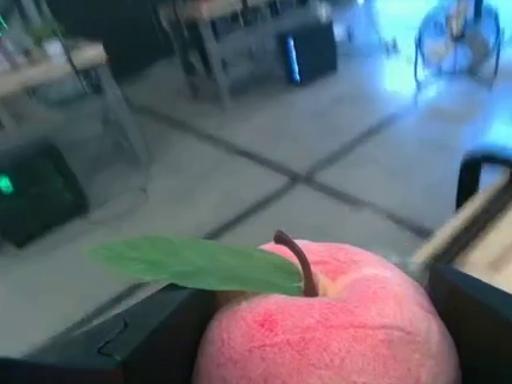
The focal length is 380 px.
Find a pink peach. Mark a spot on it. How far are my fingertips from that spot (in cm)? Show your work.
Where the fingertips would meet: pixel (330, 282), depth ≈ 11.0 cm
Pink peach: pixel (326, 342), depth ≈ 7.4 cm
Forward = object depth - fingertip depth = 7.4 - 11.0 = -3.6 cm
Right of the fingertips ≈ -0.4 cm
Down from the fingertips ≈ 0.5 cm
Total distance = √(forward² + right² + down²) = √((-3.6)² + (-0.4)² + 0.5²) = 3.7 cm
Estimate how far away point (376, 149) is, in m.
2.471
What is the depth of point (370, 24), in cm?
429.2
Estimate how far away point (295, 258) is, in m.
0.099
